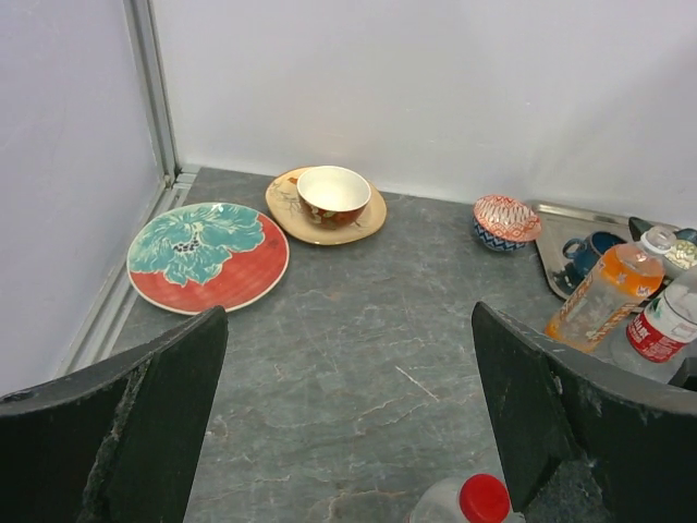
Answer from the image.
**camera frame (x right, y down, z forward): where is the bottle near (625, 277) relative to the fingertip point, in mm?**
(307, -2, 327)

